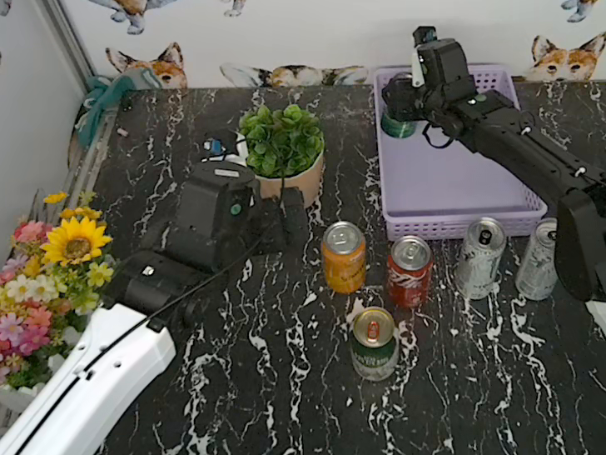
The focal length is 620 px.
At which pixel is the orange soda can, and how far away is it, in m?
(345, 246), 0.893 m
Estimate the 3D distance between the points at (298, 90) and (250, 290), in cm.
43.6
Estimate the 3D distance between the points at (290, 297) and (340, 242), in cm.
14.1
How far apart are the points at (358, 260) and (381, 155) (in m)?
0.20
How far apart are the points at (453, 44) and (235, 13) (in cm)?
46.6
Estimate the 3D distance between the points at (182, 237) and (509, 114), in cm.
43.6
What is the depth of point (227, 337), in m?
0.92
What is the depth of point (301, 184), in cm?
96.8
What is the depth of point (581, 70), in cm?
126.7
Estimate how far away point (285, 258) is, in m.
1.00
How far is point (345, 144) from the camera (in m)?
1.16
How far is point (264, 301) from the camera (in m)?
0.95
